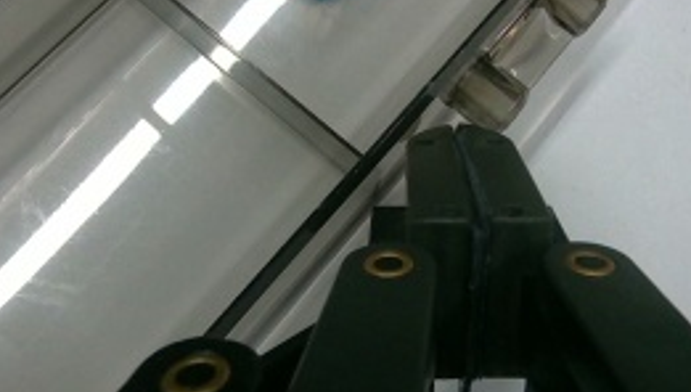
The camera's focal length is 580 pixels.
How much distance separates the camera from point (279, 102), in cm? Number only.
11.9

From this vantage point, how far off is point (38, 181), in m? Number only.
0.117

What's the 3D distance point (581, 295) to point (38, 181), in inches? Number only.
4.0

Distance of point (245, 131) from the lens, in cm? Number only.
11.8

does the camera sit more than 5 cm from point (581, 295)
Yep.

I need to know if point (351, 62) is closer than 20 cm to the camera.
Yep.

